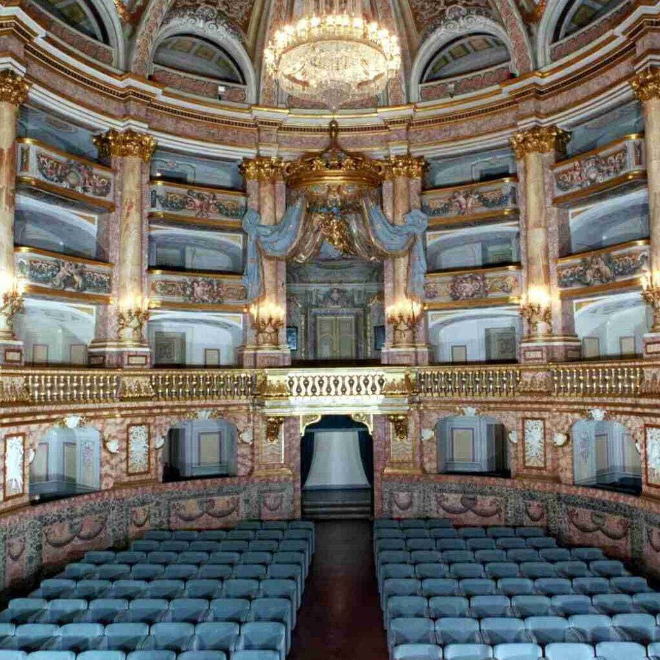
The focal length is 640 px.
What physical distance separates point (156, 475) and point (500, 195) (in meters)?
11.9

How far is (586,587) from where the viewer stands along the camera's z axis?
10203mm

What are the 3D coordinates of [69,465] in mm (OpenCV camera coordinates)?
(-6870, 3584, 16891)

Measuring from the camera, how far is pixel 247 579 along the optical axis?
1087cm

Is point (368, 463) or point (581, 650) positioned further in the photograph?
point (368, 463)

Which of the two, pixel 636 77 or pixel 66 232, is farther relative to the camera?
pixel 66 232

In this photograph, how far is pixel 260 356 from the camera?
59.4 feet

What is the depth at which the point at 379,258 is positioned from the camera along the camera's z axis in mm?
18219

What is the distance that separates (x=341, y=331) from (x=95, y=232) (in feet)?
27.1

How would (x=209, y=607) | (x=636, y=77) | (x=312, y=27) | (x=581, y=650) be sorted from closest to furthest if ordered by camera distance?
(x=581, y=650)
(x=209, y=607)
(x=312, y=27)
(x=636, y=77)

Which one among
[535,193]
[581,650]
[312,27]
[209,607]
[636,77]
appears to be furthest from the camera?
[535,193]

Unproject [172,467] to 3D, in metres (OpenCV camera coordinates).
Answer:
(-4.71, 4.11, 19.11)

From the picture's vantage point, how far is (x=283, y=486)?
1769cm

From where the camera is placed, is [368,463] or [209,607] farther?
[368,463]

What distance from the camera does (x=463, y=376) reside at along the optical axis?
17.1 m

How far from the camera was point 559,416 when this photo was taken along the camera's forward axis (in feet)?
51.1

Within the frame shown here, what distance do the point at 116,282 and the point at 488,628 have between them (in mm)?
12211

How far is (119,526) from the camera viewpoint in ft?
50.8

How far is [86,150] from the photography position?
1728 cm

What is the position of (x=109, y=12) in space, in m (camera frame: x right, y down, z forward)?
(-5.77, -8.29, 16.70)

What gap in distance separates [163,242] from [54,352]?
446 cm

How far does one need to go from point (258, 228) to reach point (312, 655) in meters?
11.3

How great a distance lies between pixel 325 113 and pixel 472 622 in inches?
580
